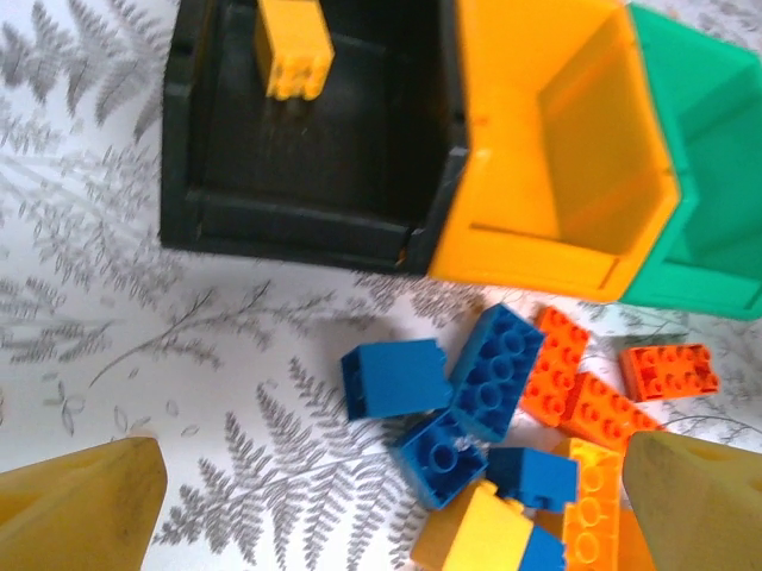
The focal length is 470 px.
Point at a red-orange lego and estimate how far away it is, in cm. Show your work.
Position in the image: (670, 371)
Endpoints: (667, 345), (673, 397)
Span in the image = √((673 - 667)² + (397 - 345)²) = 52 px
True span ≈ 3.1 cm
Depth = focal length × true span / span in the image = 470 × 3.1 / 52 = 28.0 cm
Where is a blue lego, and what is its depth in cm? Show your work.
Position in the image: (495, 362)
Endpoints: (468, 431), (515, 314)
Span in the image = √((515 - 468)² + (431 - 314)²) = 126 px
True span ≈ 6.7 cm
Depth = focal length × true span / span in the image = 470 × 6.7 / 126 = 25.0 cm
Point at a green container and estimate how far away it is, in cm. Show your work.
Position in the image: (723, 262)
Endpoints: (691, 310), (699, 32)
Span in the image = √((699 - 691)² + (310 - 32)²) = 278 px
True span ≈ 18.4 cm
Depth = focal length × true span / span in the image = 470 × 18.4 / 278 = 31.1 cm
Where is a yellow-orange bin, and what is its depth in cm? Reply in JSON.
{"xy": [567, 196], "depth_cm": 30.2}
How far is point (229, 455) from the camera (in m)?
0.199
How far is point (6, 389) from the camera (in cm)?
17.9
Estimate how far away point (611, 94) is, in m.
0.275
